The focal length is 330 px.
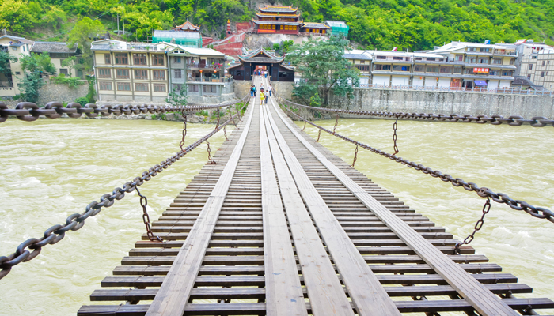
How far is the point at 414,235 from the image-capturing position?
3059 millimetres

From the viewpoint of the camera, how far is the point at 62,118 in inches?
1013

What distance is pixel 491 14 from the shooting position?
50.4 m

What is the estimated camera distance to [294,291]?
7.10 ft

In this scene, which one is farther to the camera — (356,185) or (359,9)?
(359,9)

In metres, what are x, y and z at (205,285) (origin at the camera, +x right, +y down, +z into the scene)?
(-0.48, 0.87, 2.21)

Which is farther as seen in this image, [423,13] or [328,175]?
[423,13]

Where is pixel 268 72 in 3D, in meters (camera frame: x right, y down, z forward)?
(-0.81, -8.40, 31.95)

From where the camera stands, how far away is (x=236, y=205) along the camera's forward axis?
12.4 ft

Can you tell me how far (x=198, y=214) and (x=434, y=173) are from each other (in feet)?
8.16

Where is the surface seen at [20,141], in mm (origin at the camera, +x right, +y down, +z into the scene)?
(-13415, -850, 17125)

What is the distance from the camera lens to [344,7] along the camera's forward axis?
164ft

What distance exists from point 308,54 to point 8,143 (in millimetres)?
21371

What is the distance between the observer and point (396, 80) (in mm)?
32844

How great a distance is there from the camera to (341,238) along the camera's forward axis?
296 cm

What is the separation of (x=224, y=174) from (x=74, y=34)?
32244 millimetres

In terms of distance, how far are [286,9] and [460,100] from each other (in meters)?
23.8

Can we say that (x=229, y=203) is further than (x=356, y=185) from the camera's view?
No

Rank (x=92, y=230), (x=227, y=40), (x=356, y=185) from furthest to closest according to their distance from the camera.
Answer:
1. (x=227, y=40)
2. (x=92, y=230)
3. (x=356, y=185)

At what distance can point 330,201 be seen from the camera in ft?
13.4

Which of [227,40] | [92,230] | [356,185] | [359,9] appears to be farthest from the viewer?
[359,9]

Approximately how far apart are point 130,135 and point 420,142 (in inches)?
689

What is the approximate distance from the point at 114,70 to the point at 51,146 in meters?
12.8
